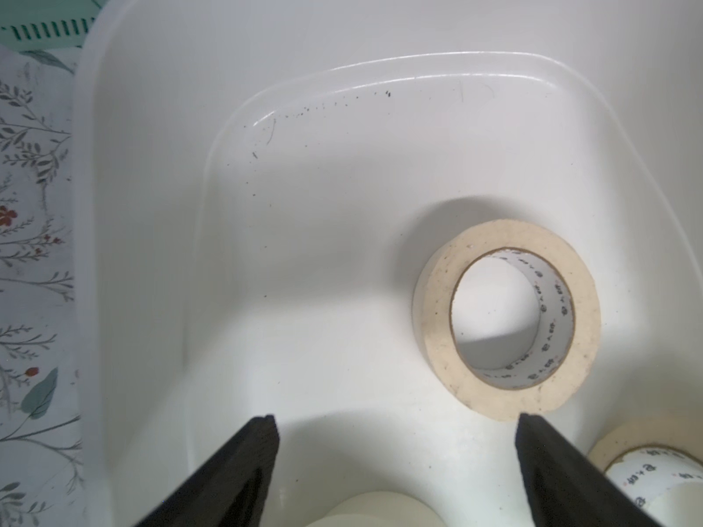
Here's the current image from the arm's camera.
1. Jaw opening for the roll at (532, 385)? Measure in metres. Reply in plain English.
0.104 m
2. please estimate depth for the roll at (532, 385)
Measure in metres. Reply in plain English.
Estimated at 0.169 m.
